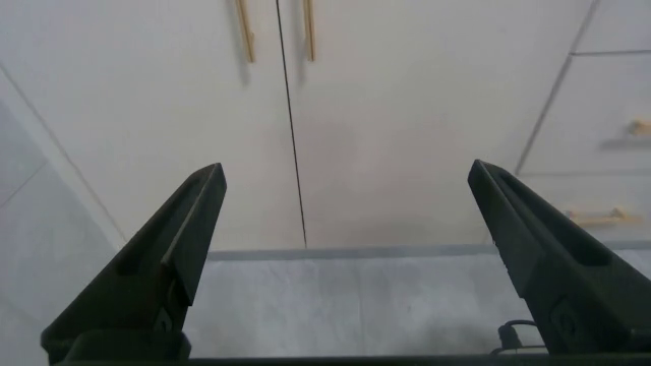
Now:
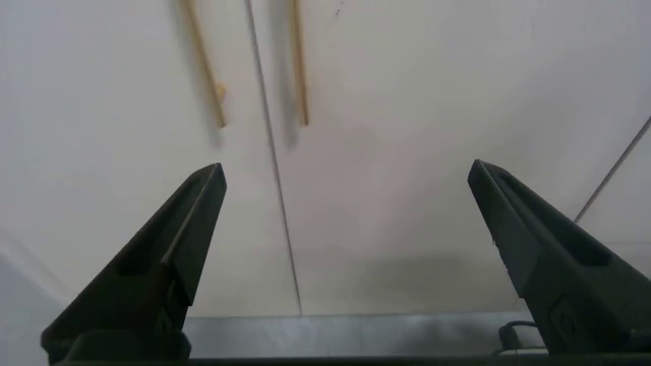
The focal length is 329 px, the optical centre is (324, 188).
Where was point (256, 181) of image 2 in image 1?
[274, 111]
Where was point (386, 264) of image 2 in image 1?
[373, 193]
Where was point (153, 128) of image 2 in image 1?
[205, 66]
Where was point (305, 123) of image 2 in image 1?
[312, 59]
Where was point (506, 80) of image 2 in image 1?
[448, 31]
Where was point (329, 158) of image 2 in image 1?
[327, 92]
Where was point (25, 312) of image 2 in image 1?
[88, 233]
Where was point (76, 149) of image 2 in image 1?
[150, 82]
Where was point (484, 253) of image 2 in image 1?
[452, 184]
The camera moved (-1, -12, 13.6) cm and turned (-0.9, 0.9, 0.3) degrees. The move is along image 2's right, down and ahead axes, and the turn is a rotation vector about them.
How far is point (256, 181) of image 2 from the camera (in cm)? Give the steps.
In image 1: (274, 111)
Lens distortion: small
With the camera's turn undone = (274, 111) rotated by (0.9, -0.9, -0.3) degrees = (268, 106)
Parallax in y = 106 - 181 = -75 px
Pixels from centre = 106 - 188 = -82 px
Depth = (focal length * move down - pixels from centre * move ahead) / parallax = (329 * (-12) - (-82) * 13.6) / (-75) = (-3948 - (-1115.2)) / (-75) = -2832.8 / (-75) = 37.8 cm
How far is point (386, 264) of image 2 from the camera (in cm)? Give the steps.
In image 1: (373, 193)
Lens distortion: small
With the camera's turn undone = (373, 193) rotated by (0.9, -0.9, -0.3) degrees = (368, 188)
Parallax in y = 188 - 264 = -76 px
Pixels from centre = 188 - 188 = 0 px
Depth = (focal length * move down - pixels from centre * move ahead) / parallax = (329 * (-12) - 0 * 13.6) / (-76) = (-3948 - 0) / (-76) = -3948 / (-76) = 51.9 cm
